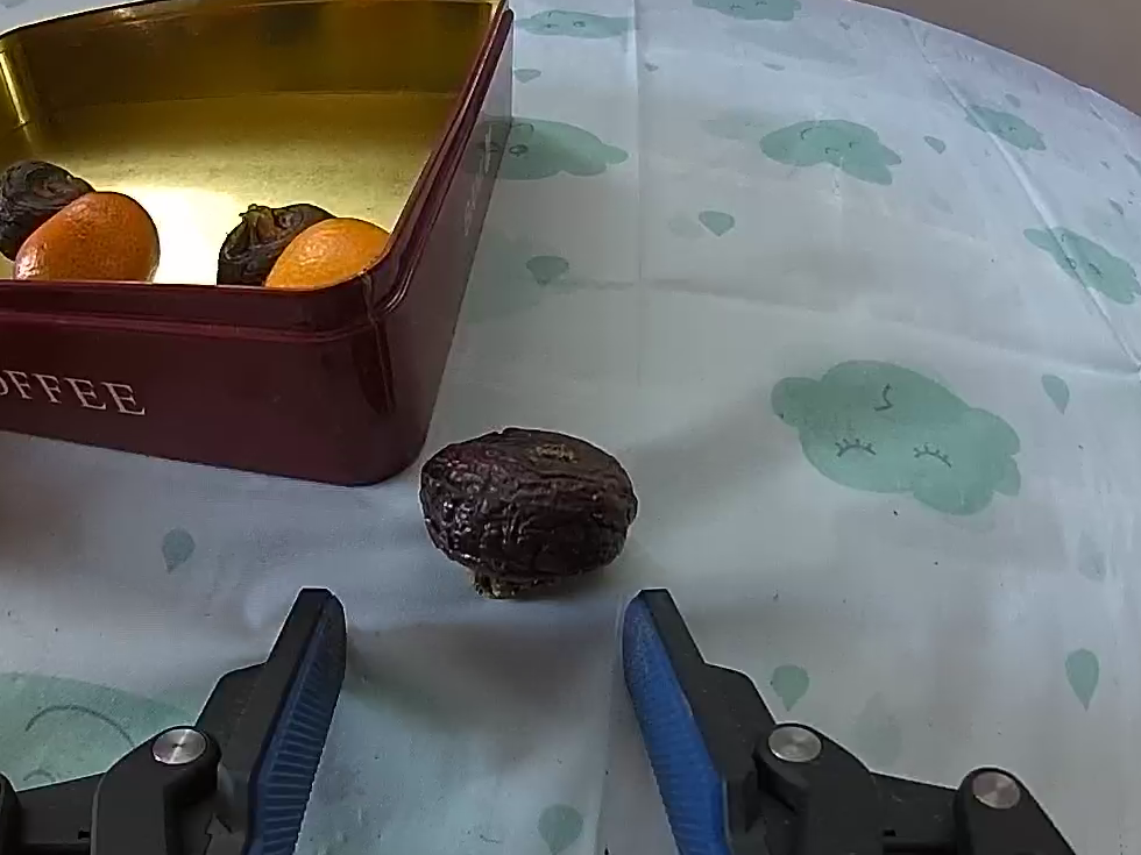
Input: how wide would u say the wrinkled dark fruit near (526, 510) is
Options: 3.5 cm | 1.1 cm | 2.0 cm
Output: 3.5 cm
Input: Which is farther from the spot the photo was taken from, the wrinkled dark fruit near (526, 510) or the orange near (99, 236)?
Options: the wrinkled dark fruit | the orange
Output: the orange
